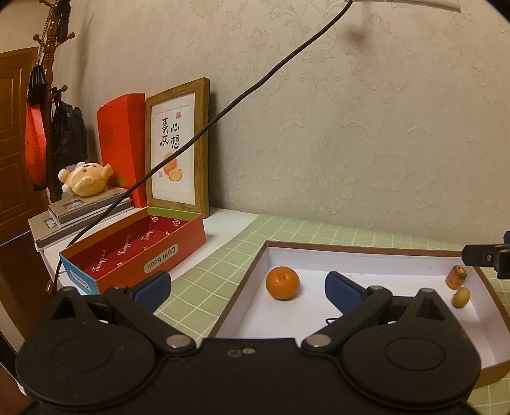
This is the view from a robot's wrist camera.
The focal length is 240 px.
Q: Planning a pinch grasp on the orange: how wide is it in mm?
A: To fit around the orange, the fingers should spread 45mm.
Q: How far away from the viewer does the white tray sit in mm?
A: The camera depth at the white tray is 317mm.
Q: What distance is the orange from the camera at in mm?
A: The estimated depth of the orange from the camera is 286mm.
